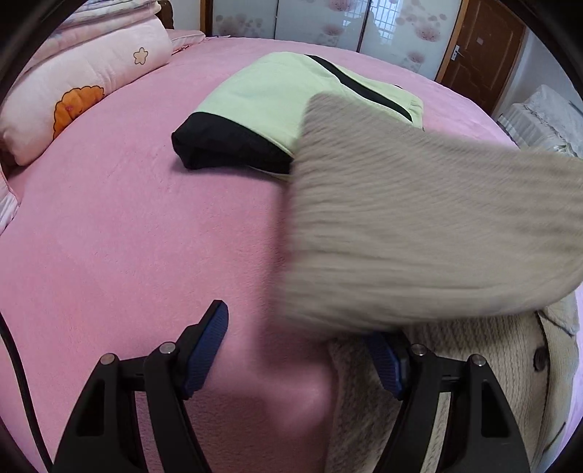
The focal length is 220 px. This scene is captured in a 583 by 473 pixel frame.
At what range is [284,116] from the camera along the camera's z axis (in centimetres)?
16.1

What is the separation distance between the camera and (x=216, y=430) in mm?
80

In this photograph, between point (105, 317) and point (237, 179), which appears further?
point (237, 179)

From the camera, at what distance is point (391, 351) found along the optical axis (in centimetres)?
7.1

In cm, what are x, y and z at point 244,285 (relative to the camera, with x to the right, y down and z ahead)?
(-2.5, 2.1, 12.0)

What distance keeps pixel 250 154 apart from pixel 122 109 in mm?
325

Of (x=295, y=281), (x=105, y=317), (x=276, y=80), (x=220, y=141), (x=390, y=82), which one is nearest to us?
(x=295, y=281)

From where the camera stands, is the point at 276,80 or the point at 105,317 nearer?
the point at 105,317

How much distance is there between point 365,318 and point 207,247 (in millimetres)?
99

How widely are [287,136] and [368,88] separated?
19.2 cm

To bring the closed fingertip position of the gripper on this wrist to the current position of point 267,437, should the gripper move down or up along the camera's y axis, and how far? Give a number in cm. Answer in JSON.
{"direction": "down", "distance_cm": 6.1}

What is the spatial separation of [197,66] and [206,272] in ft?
1.914

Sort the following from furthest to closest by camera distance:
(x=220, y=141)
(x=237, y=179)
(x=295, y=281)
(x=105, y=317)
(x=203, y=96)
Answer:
(x=203, y=96)
(x=237, y=179)
(x=220, y=141)
(x=105, y=317)
(x=295, y=281)

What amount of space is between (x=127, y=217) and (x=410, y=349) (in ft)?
0.626

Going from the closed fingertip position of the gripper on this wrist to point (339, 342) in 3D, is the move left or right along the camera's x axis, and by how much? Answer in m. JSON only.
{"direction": "right", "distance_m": 0.025}

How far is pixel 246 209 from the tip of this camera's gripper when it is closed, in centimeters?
6.9

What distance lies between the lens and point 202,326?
0.084m

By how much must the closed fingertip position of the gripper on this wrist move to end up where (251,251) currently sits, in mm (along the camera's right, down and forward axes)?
(-23, -32, 0)

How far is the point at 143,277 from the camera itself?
0.374ft

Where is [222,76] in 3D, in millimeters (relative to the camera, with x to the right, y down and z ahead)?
(-135, -336, 332)

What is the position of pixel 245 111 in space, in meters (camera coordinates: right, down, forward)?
(-0.037, -0.111, 0.157)

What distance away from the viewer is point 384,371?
0.233 ft

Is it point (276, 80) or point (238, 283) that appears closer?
point (238, 283)

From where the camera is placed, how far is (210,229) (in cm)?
13.6

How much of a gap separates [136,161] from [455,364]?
0.897 ft

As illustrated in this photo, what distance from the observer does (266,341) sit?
107 millimetres

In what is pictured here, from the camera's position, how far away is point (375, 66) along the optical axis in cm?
60.6
